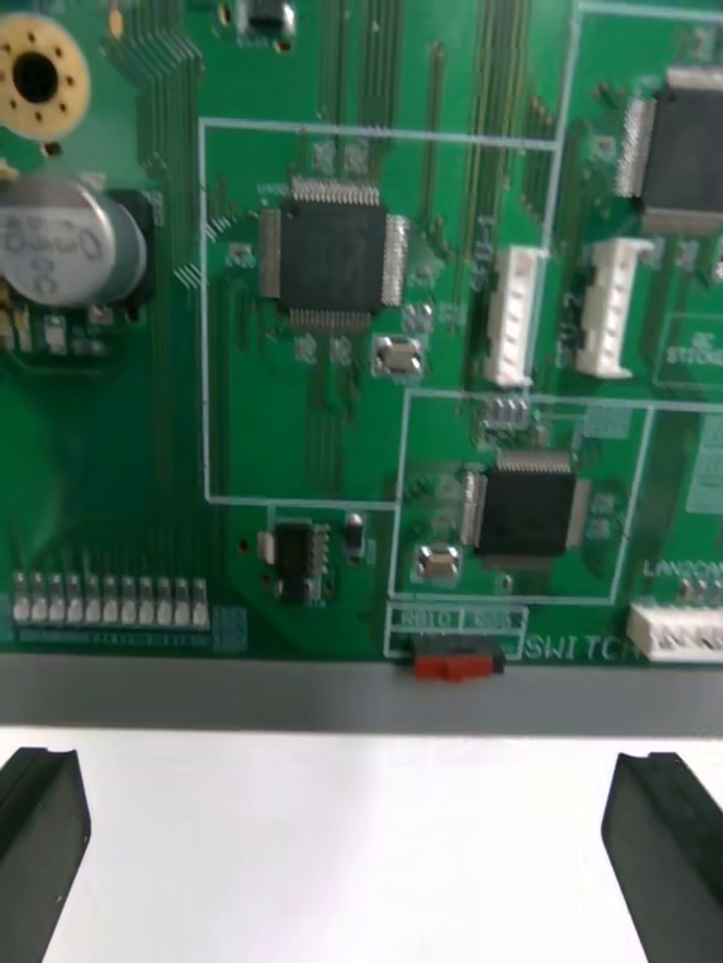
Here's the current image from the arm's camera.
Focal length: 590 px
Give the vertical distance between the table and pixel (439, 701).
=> 15.5 centimetres
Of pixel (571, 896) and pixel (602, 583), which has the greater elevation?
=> Pixel (602, 583)
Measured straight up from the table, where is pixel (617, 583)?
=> 15.8 centimetres
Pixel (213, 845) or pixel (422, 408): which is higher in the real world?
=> Pixel (422, 408)
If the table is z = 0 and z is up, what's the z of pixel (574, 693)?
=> 15.5 centimetres
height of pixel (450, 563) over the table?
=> 15.8 centimetres
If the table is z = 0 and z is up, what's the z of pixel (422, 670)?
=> 16.2 centimetres
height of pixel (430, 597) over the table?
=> 15.7 centimetres
